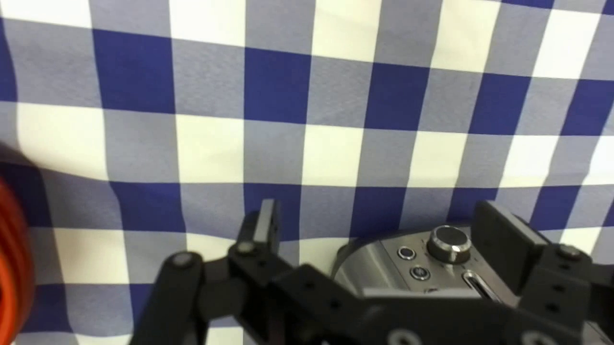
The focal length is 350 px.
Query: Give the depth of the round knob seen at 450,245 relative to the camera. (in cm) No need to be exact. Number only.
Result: 22
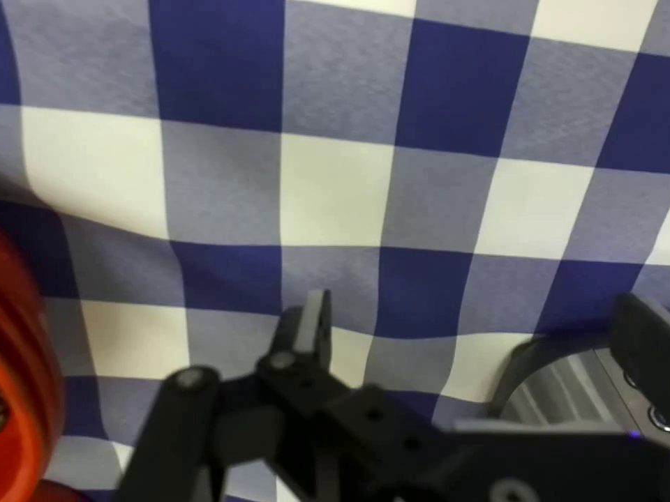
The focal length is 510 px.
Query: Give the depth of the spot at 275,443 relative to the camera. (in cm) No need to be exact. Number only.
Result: 12
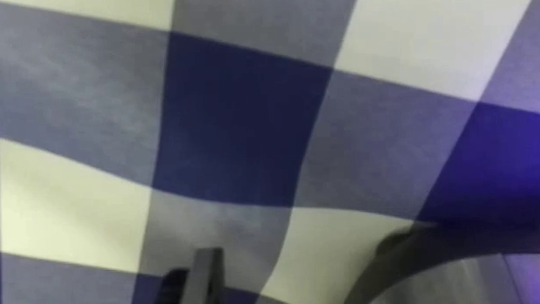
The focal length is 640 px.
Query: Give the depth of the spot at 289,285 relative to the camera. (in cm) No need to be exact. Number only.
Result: 21
